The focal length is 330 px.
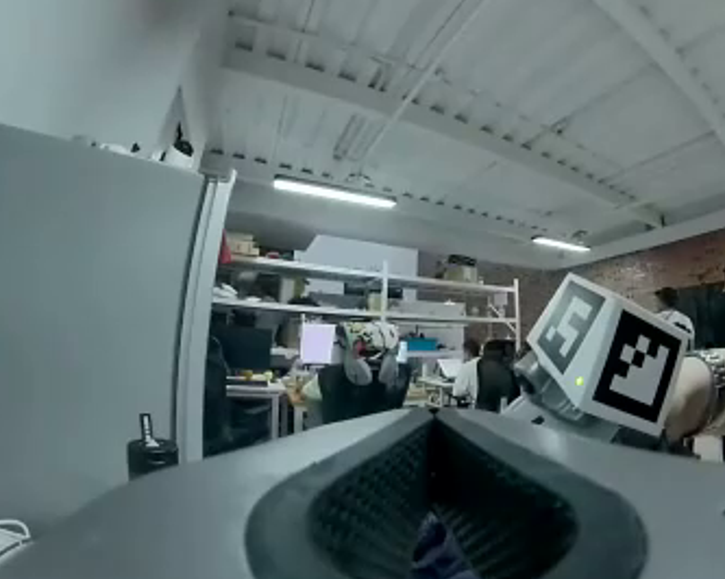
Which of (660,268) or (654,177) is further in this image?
(660,268)

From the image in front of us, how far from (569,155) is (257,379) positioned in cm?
347.4

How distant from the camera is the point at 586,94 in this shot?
1.771 m

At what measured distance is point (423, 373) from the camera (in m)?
3.483

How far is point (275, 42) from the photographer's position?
178.9 cm

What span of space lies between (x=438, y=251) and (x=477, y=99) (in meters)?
2.362

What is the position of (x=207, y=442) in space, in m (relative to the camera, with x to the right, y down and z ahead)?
(-0.998, 0.978, 2.004)

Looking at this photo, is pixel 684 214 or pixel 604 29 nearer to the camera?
pixel 604 29

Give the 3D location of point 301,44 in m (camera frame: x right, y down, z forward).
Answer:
(-0.450, -1.541, 1.792)

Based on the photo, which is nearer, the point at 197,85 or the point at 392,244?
the point at 197,85

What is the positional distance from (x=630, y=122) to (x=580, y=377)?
119.89 inches

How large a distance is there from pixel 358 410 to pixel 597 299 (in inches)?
67.71

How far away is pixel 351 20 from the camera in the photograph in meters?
1.575

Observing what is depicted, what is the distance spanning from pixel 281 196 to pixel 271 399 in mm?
2234

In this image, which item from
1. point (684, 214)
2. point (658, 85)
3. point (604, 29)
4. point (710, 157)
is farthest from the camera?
point (684, 214)

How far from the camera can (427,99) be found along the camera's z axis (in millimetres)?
2173

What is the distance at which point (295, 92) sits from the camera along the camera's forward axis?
2.006 m

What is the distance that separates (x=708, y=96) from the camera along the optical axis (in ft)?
4.089

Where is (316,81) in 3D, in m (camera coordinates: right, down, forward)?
(-0.355, -1.389, 1.991)

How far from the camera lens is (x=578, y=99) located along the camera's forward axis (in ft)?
6.034

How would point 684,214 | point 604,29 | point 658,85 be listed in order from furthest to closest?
point 684,214, point 658,85, point 604,29

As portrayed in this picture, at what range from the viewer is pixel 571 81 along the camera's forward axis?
1.699 metres

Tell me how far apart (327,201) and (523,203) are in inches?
96.97
